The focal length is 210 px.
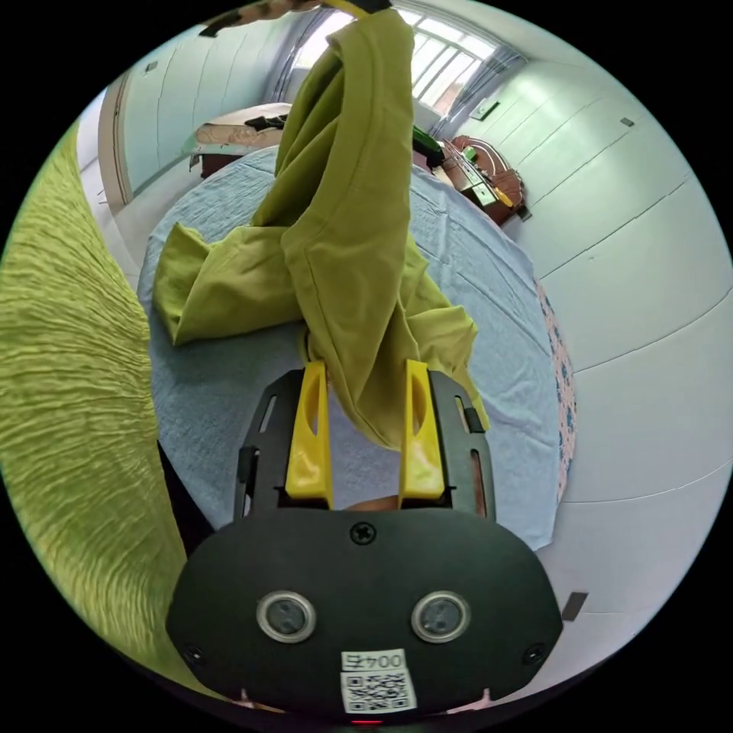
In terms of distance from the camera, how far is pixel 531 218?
934 mm

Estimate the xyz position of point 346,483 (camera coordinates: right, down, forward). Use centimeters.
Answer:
(-2.5, 12.5, 22.1)

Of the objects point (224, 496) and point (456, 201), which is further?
point (456, 201)

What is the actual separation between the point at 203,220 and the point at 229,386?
0.27 meters

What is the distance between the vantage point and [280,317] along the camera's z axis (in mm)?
222

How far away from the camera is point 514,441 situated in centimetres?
36.9

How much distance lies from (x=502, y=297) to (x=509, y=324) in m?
0.09

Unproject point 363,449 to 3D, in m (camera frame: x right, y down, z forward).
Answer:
(-0.005, 0.090, 0.243)

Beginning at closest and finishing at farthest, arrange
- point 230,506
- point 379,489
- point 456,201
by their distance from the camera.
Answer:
point 230,506 < point 379,489 < point 456,201

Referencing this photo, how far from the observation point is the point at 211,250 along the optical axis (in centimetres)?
19.0

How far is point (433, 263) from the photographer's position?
40.1cm

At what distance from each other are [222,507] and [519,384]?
1.918ft

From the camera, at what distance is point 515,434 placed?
37.7cm

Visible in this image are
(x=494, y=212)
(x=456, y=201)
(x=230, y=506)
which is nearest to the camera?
(x=230, y=506)

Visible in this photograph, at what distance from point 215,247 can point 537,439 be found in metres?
0.72

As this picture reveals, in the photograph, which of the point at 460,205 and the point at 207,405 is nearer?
the point at 207,405

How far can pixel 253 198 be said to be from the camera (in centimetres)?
25.8

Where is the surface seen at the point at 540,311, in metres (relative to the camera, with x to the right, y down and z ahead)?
(0.690, -0.246, 0.665)

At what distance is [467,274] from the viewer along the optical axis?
0.46 m

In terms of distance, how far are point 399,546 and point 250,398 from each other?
0.21 metres

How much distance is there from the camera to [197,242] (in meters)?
0.18

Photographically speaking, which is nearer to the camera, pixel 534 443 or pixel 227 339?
pixel 227 339

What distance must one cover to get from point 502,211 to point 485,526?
1783mm
